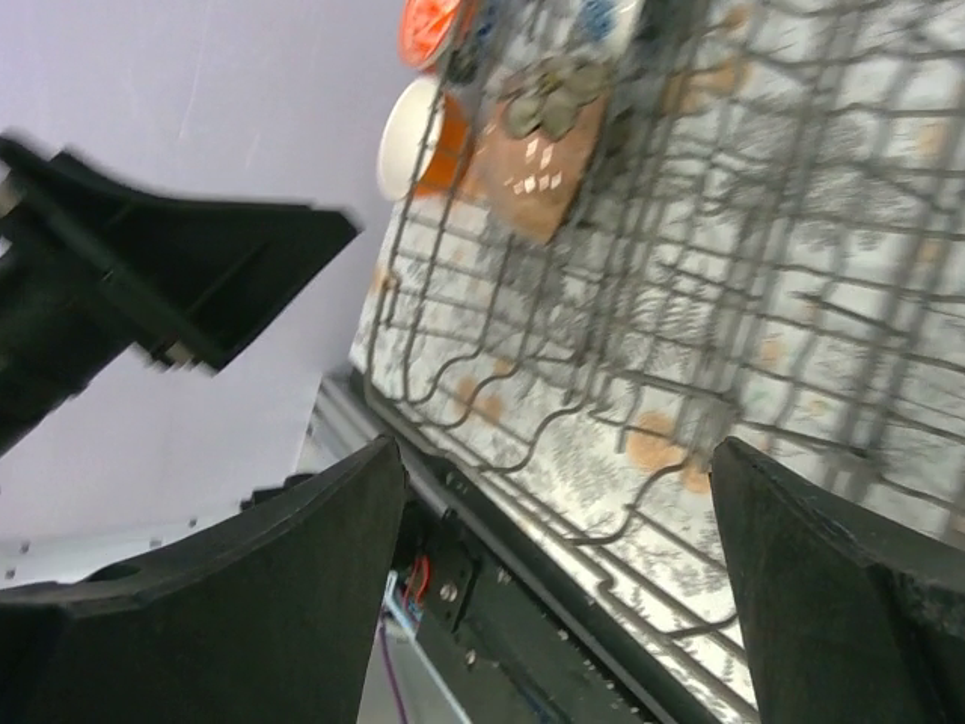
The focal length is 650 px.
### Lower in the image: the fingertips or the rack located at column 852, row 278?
The fingertips

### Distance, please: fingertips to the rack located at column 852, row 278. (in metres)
Around 0.250 m

